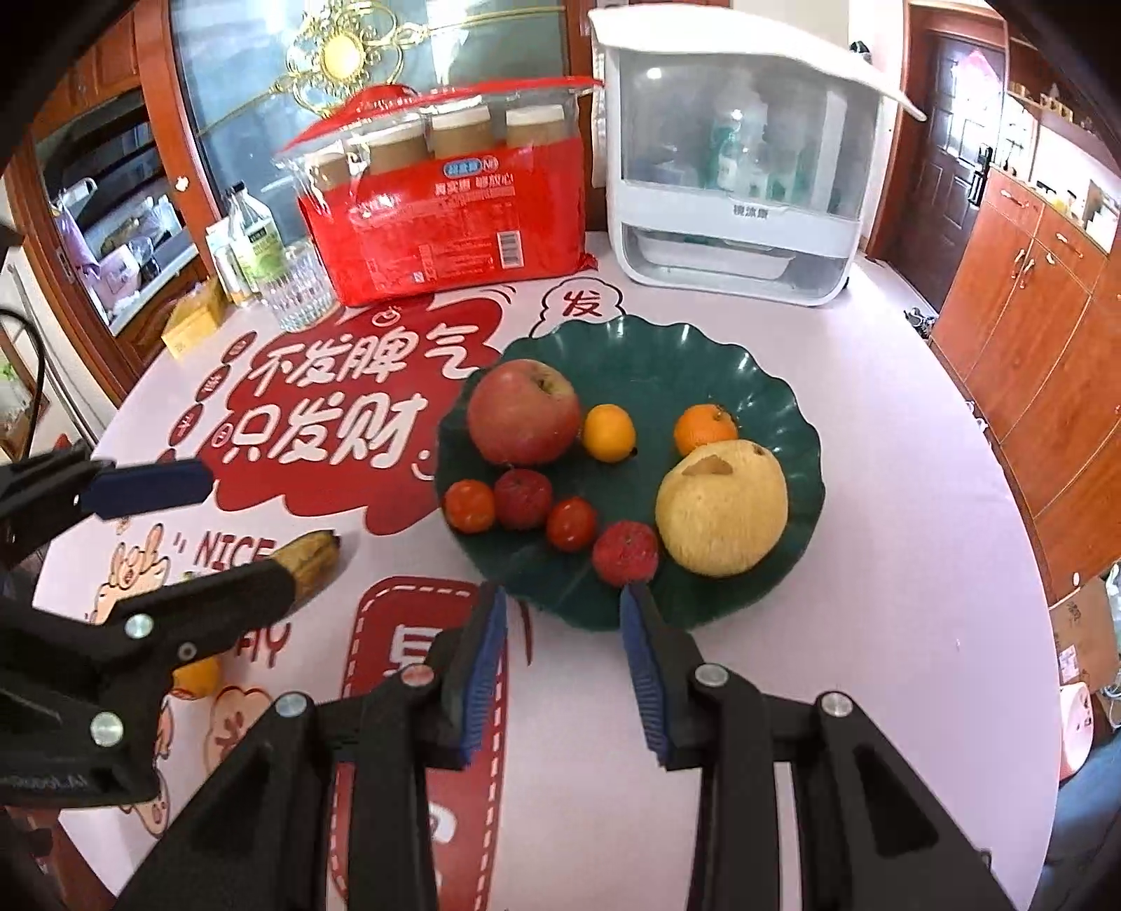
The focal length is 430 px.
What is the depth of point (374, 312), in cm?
41.4
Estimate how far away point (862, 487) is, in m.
0.248
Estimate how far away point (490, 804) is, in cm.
16.2
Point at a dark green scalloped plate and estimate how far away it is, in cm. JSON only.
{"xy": [666, 351], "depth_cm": 30.9}
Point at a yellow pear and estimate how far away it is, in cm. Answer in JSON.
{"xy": [722, 509], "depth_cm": 18.1}
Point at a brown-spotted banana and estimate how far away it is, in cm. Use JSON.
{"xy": [312, 558], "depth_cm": 21.8}
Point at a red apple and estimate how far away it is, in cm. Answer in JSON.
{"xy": [524, 412], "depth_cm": 22.7}
